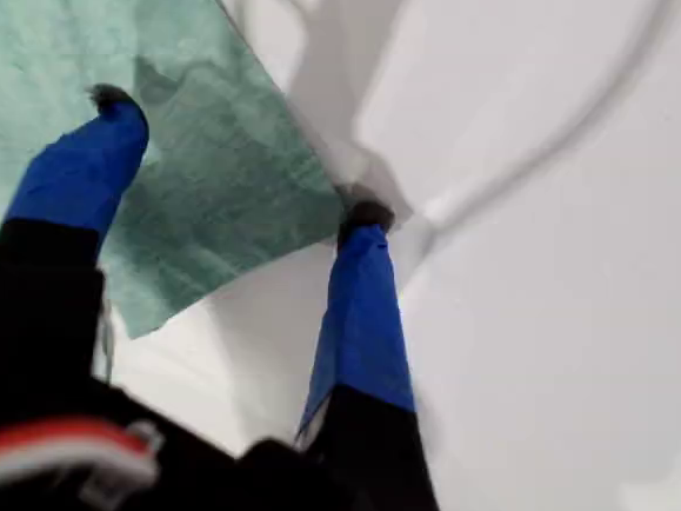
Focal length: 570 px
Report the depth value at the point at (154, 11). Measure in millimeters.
152 mm
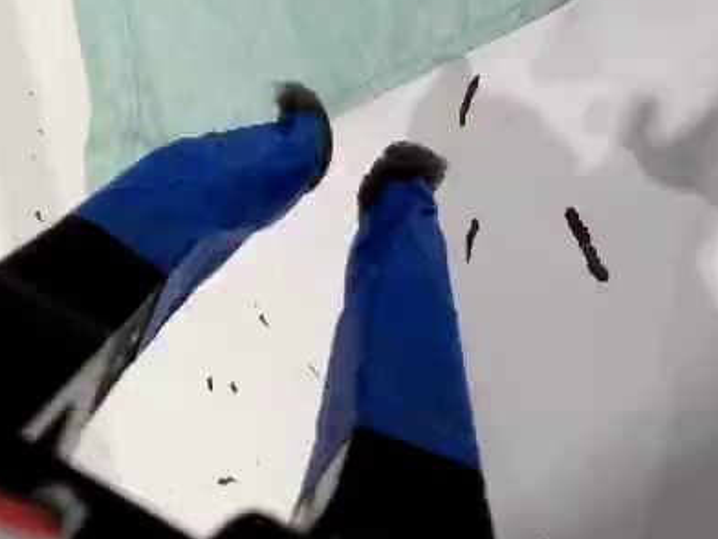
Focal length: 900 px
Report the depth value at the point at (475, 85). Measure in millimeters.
163 mm
